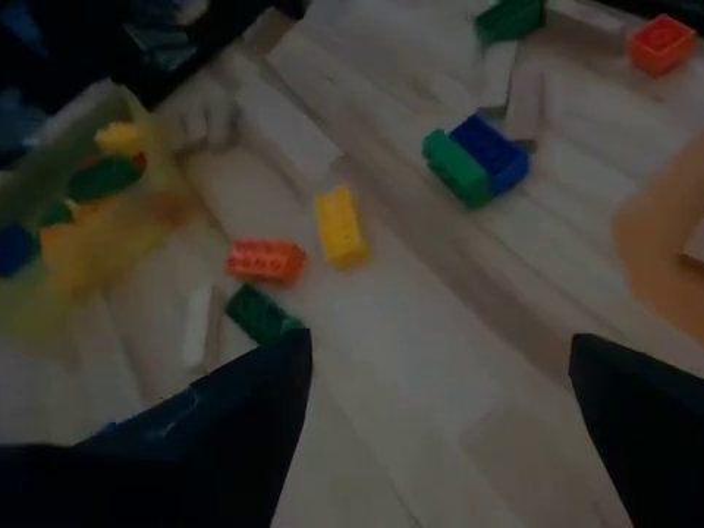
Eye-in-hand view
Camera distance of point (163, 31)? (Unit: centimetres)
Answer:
65.3
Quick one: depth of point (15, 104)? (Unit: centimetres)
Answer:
91.6
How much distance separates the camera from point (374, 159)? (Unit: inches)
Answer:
16.9
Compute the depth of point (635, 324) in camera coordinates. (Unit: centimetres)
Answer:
26.9
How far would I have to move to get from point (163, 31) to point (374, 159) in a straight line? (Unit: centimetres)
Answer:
40.8
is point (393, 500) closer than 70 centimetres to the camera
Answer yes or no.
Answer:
Yes.
